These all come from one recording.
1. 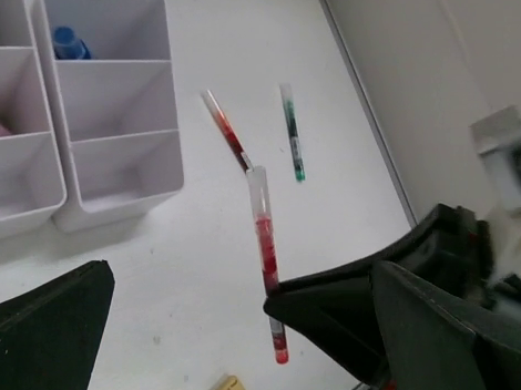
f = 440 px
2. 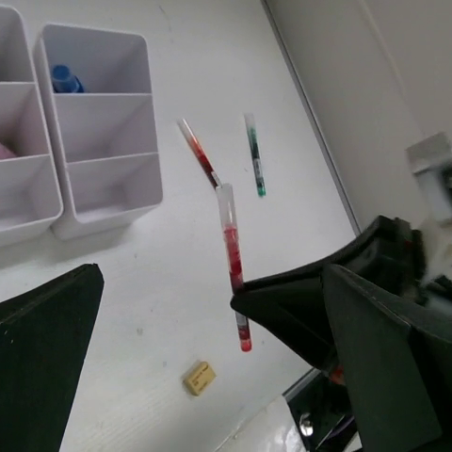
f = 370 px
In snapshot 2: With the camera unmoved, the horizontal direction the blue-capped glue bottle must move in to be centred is right.
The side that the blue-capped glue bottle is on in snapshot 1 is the left.
